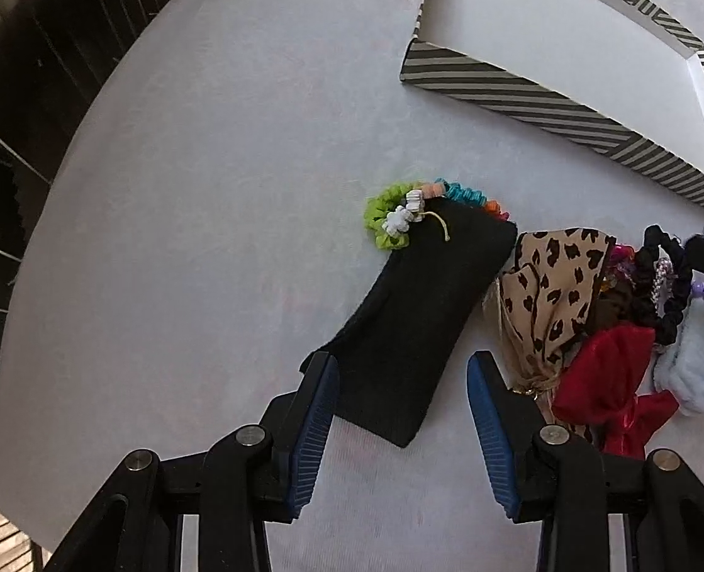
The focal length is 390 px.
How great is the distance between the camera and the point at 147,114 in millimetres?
182

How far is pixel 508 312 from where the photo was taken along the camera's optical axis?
0.157m

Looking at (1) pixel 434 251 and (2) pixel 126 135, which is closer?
(1) pixel 434 251

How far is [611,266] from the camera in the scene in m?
0.176

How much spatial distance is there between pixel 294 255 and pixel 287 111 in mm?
80

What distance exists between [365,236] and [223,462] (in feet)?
0.428

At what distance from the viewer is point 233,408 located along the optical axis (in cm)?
16.4

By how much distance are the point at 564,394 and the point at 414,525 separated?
9.4 centimetres

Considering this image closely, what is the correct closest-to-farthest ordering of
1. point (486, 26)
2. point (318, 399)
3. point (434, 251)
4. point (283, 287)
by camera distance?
1. point (318, 399)
2. point (434, 251)
3. point (283, 287)
4. point (486, 26)

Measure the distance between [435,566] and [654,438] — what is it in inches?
6.30

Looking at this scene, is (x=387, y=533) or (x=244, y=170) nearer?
(x=387, y=533)

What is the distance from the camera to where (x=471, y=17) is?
219 mm

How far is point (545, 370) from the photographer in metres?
0.159

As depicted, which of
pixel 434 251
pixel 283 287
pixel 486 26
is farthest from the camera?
pixel 486 26

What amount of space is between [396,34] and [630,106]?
0.643 feet

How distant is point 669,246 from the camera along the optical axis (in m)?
0.174

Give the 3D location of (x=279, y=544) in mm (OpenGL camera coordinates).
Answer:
(-39, -122, -152)

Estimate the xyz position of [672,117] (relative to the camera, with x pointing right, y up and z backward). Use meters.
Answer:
(0.282, 0.149, -0.233)

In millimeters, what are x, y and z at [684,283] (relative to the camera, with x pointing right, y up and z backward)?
(196, -2, -167)

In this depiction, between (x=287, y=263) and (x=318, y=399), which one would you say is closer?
(x=318, y=399)

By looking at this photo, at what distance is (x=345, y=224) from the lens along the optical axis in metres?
0.183

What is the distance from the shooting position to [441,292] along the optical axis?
0.484 feet

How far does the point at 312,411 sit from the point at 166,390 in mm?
105
